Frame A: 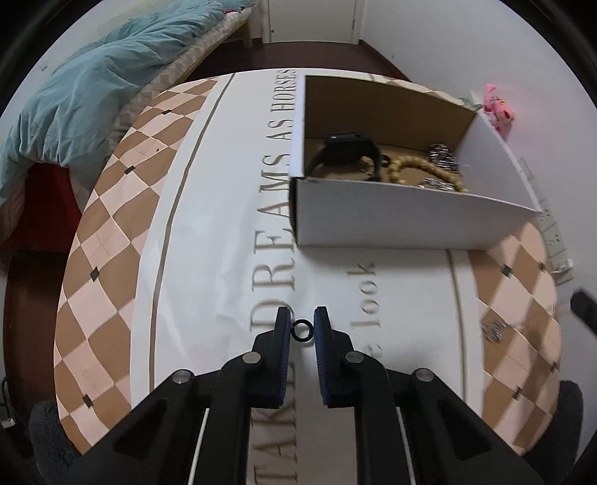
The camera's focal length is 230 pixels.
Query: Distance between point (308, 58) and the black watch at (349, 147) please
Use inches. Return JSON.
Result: {"estimate_in": 69.5}
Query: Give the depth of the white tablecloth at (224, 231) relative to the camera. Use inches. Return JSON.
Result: {"estimate_in": 6.4}
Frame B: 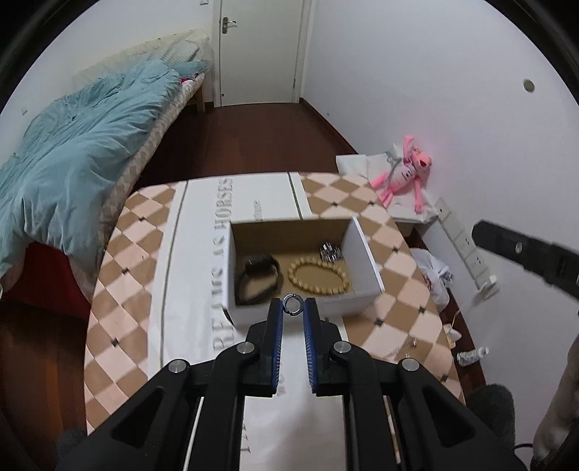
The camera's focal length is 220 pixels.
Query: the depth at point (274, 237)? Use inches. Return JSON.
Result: {"estimate_in": 12.5}
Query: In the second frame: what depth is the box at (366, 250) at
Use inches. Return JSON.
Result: {"estimate_in": 10.9}
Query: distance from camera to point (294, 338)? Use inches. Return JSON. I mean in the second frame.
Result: {"estimate_in": 10.5}
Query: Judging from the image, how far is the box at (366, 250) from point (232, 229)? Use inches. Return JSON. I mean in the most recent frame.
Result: {"estimate_in": 7.0}
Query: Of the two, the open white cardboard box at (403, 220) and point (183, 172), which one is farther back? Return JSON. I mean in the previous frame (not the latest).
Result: {"estimate": "point (183, 172)"}
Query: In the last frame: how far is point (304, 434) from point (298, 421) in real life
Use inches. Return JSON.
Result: {"estimate_in": 0.8}
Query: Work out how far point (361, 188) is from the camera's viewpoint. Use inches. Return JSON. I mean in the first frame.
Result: {"estimate_in": 3.8}
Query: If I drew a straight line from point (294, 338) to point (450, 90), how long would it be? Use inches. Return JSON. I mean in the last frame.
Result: {"estimate_in": 38.2}
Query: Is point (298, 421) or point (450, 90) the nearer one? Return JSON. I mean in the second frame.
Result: {"estimate": "point (298, 421)"}
